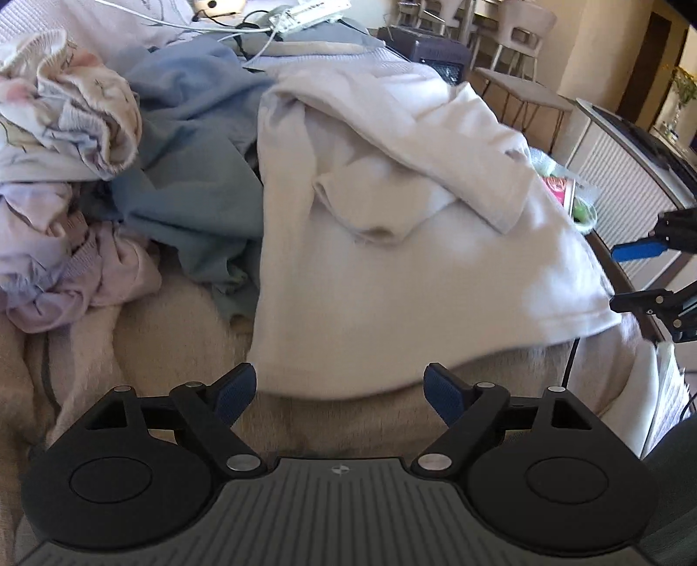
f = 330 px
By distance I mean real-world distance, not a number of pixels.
est. distance the spot at (584, 292) to the spot at (167, 138) = 398mm
depth to the spot at (141, 369) = 180mm
the spot at (167, 138) behind the spot at (272, 330) (depth) = 52mm
